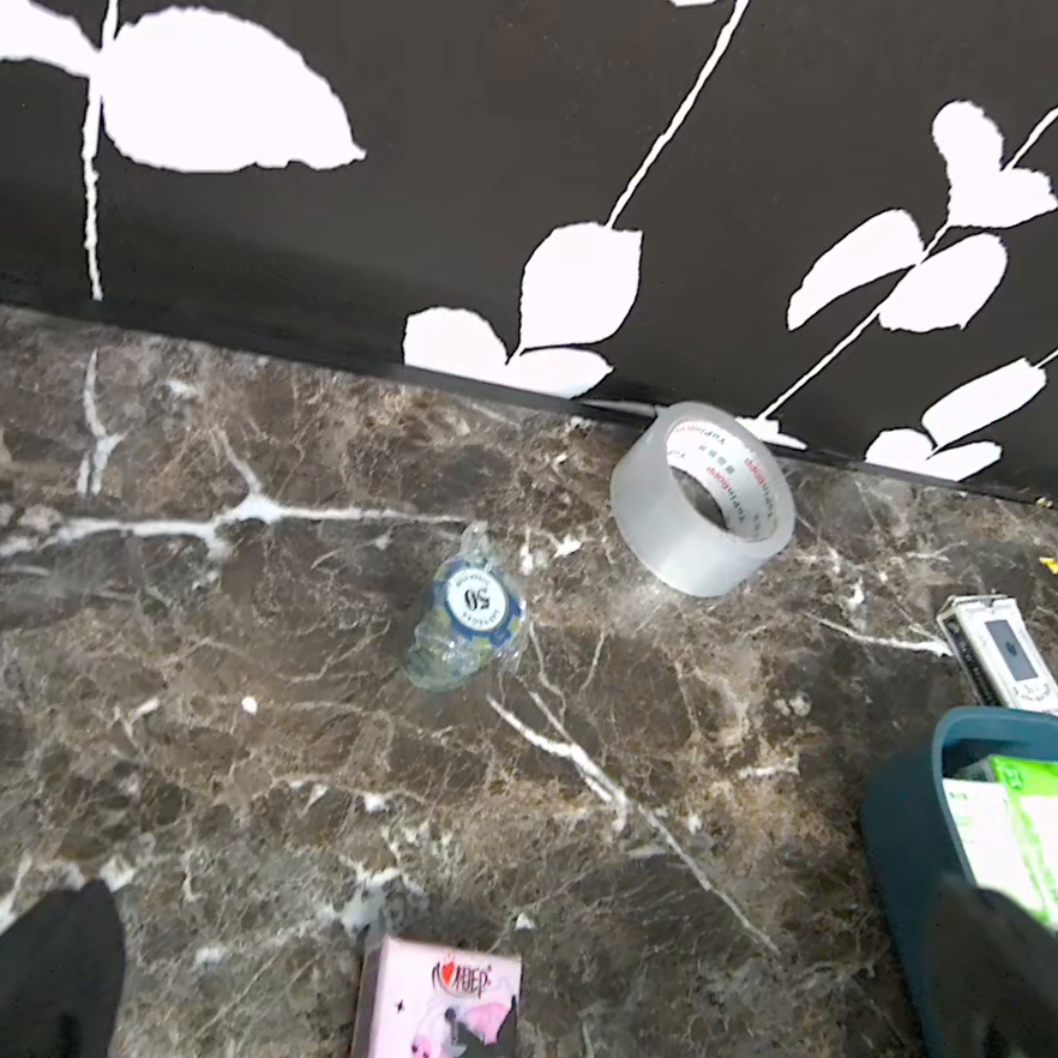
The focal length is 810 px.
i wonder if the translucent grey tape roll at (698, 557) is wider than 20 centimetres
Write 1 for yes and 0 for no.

0

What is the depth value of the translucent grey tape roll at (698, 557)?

about 0.444 metres

